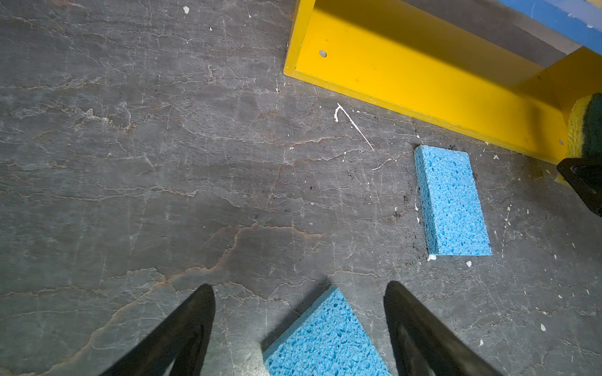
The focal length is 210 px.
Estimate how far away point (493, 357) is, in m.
0.22
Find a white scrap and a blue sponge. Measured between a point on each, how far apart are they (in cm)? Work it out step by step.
White scrap: pixel (339, 107), depth: about 25.8 cm
Blue sponge: pixel (452, 213), depth: about 24.1 cm
Difference across the image: about 17.4 cm
Depth difference = 25.8 - 24.1 = 1.7 cm
Total distance = sqrt(difference across the image^2 + depth difference^2) = sqrt(17.4^2 + 1.7^2) = 17.5 cm
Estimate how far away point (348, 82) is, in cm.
25.9
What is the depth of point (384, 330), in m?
0.20
